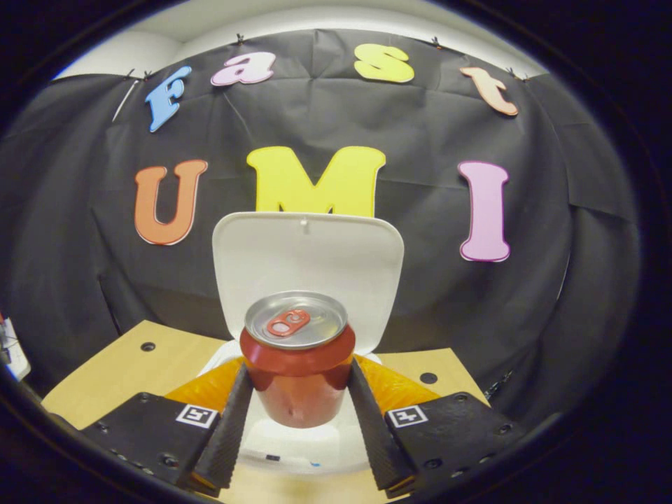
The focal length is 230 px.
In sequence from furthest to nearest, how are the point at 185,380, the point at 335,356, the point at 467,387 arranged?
1. the point at 467,387
2. the point at 185,380
3. the point at 335,356

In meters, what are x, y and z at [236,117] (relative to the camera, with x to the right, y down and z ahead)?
(-0.279, -0.463, 0.509)

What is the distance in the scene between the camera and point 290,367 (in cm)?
8.8

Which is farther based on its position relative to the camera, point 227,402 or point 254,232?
point 254,232

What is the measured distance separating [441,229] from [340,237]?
0.428 meters

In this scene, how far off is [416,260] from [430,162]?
0.297 m

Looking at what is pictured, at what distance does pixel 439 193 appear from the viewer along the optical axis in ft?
1.720

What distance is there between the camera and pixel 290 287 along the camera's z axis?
0.226 m

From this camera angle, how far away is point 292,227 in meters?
0.204

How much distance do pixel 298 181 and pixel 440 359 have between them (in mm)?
745

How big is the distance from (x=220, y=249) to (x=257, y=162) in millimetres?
427

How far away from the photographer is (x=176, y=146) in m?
0.512

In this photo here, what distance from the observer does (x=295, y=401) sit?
95 millimetres

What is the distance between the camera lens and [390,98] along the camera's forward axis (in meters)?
0.491

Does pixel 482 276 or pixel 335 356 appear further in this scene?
pixel 482 276

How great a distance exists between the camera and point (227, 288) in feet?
0.738

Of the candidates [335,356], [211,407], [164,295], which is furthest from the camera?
[164,295]

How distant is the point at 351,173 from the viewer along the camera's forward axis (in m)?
0.534

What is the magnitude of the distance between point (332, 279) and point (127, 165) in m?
0.907

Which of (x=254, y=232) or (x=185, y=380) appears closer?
(x=254, y=232)

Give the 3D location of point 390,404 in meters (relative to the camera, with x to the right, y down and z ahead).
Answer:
(0.027, 0.075, 0.076)

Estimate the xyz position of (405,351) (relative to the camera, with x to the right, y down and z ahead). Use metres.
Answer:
(0.236, 0.357, 0.638)

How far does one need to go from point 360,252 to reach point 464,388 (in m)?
0.606
